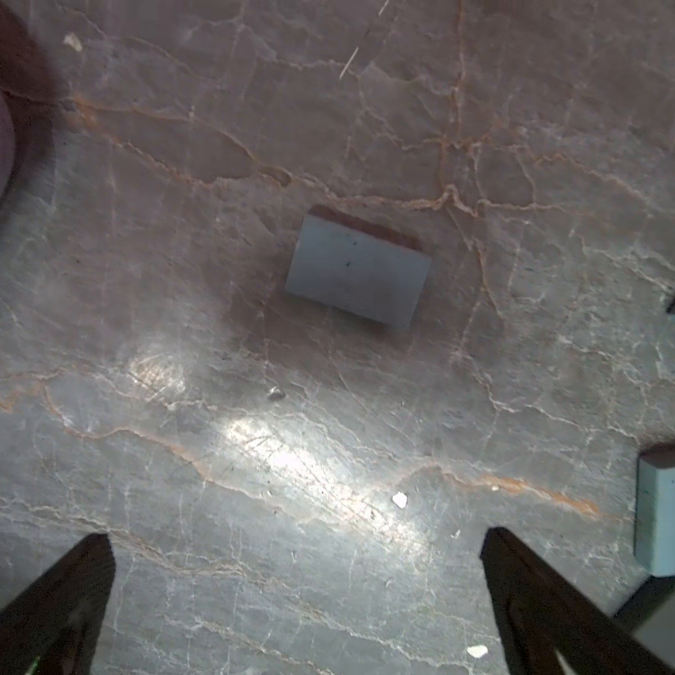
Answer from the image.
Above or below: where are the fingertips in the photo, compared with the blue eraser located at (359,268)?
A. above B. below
B

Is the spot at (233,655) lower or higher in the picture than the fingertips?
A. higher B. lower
B

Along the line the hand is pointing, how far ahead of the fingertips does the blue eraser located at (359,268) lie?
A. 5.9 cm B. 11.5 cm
A

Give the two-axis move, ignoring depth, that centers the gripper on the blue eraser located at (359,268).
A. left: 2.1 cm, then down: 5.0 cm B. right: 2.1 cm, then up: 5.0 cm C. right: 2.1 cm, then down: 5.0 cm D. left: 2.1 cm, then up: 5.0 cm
B

